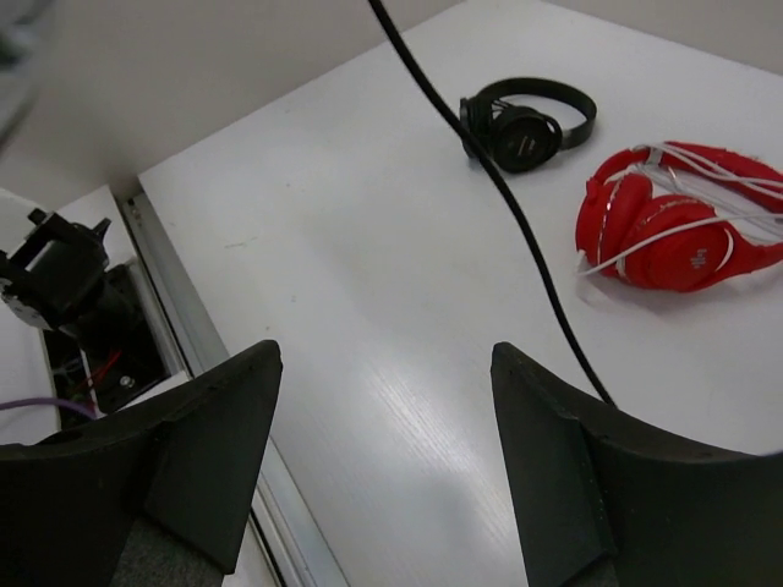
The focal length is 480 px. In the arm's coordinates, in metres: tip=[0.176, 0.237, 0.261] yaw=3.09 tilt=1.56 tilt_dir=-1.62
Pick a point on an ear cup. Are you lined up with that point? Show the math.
Ear cup: at (613, 204)
Spot straight below the gripper: (467, 535)
Offset right in the picture ≈ 0.145 m
Offset up in the picture ≈ 0.227 m
Picture right, in the arm's axes = (cos(yaw), sin(yaw)) = (cos(3.09), sin(3.09)) = (-0.999, 0.052)
Picture up, in the arm's axes = (-sin(yaw), cos(yaw)) = (-0.052, -0.999)
Move = offset right × picture right + offset up × picture up = 0.145 × (-0.999, 0.052) + 0.227 × (-0.052, -0.999) = (-0.157, -0.219) m
Target = tip + move = (0.176, 0.237) + (-0.157, -0.219) = (0.019, 0.018) m
Distance to move = √((-0.157)² + (-0.219)²) = 0.269 m
Lined up (within 0.02 m)? 0.269 ≥ 0.02, so no
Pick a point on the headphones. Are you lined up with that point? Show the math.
Headphones: at (520, 137)
Spot straight below the gripper: (467, 535)
Offset right in the picture ≈ 0.091 m
Offset up in the picture ≈ 0.372 m
Picture right, in the arm's axes = (cos(yaw), sin(yaw)) = (cos(3.09), sin(3.09)) = (-0.999, 0.052)
Picture up, in the arm's axes = (-sin(yaw), cos(yaw)) = (-0.052, -0.999)
Move = offset right × picture right + offset up × picture up = 0.091 × (-0.999, 0.052) + 0.372 × (-0.052, -0.999) = (-0.110, -0.367) m
Target = tip + move = (0.176, 0.237) + (-0.110, -0.367) = (0.066, -0.130) m
Distance to move = √((-0.110)² + (-0.367)²) = 0.383 m
Lined up (within 0.02 m)? 0.383 ≥ 0.02, so no
